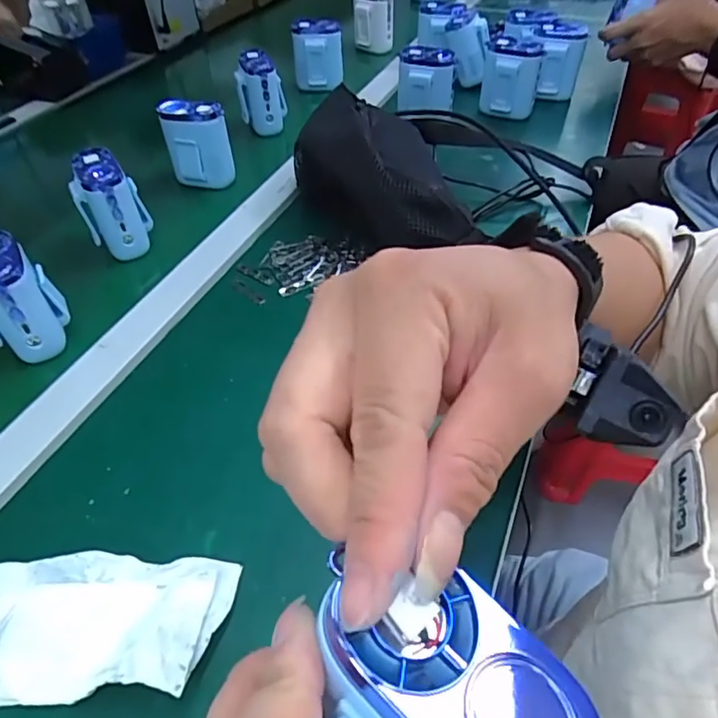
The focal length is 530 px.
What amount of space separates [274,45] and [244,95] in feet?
1.858

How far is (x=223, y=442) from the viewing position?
0.358 metres

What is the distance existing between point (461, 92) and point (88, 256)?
552mm

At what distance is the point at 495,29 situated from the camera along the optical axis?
0.943 metres

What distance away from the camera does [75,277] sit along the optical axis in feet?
1.633

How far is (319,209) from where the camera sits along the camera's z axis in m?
0.509

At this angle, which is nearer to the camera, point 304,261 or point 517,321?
point 517,321

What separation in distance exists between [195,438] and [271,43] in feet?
3.456

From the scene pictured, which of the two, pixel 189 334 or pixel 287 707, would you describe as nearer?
pixel 287 707

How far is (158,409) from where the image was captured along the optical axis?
0.376 metres

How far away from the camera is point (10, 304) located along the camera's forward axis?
383 mm

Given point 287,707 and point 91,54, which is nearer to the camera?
point 287,707

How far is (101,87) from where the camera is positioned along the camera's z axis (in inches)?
32.53

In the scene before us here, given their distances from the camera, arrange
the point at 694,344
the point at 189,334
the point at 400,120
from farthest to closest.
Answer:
the point at 400,120 → the point at 189,334 → the point at 694,344

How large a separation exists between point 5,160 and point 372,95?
545 mm

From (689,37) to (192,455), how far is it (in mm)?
745

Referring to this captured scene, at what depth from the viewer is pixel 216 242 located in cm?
52.3

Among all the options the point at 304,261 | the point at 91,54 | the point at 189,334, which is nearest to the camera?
the point at 189,334

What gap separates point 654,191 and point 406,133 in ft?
2.220

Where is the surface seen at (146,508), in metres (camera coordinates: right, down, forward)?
(-0.133, 0.093, 0.333)

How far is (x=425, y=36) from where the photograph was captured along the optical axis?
79.0 cm

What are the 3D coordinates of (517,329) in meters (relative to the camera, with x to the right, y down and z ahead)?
(0.042, -0.008, 0.144)

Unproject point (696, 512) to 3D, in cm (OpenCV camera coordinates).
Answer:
(12.6, 5.7, 20.0)
